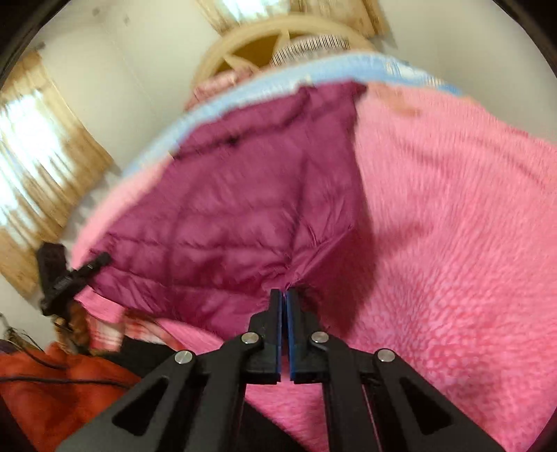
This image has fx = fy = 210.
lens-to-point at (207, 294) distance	184 mm.
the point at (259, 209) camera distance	204 mm.
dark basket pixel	No dark basket in view.
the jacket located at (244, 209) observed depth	214 mm.
